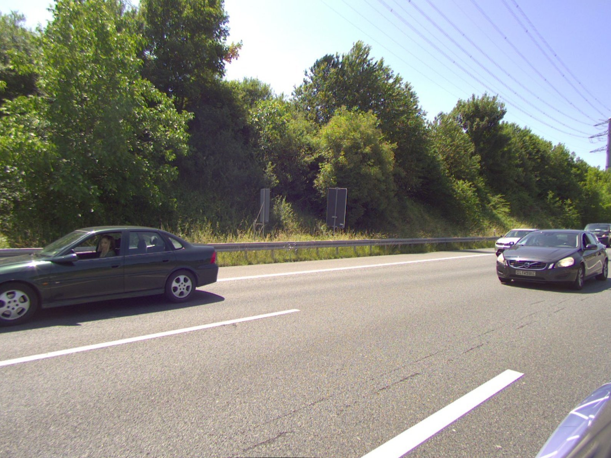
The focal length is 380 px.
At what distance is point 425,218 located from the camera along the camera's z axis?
1314 inches

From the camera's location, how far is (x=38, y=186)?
473 inches

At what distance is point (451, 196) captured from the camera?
3559cm

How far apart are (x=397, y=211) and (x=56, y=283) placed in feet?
92.2

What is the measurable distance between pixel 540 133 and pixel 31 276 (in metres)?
83.8

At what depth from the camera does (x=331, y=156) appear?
24184mm

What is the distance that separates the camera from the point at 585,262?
1000 centimetres

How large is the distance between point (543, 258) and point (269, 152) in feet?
58.0

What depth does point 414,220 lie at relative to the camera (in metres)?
31.2

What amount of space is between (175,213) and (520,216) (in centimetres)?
4719

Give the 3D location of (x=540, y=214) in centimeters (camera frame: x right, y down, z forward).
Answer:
(3136, -188, 5331)

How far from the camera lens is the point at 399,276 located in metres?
11.4

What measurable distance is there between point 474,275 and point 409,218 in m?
19.8

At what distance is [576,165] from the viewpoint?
6397cm

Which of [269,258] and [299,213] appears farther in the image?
[299,213]

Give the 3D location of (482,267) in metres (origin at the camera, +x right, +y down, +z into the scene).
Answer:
(6.39, 1.34, 14.26)

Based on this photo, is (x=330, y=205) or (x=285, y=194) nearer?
(x=330, y=205)

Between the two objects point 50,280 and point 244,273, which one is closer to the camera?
point 50,280

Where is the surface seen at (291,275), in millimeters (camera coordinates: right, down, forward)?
(-435, 1313, 11036)

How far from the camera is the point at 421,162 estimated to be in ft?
104

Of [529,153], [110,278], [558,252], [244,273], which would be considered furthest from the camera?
[529,153]

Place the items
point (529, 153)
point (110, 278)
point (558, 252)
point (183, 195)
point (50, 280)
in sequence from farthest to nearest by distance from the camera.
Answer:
point (529, 153)
point (183, 195)
point (558, 252)
point (110, 278)
point (50, 280)

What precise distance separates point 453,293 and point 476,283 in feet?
5.95
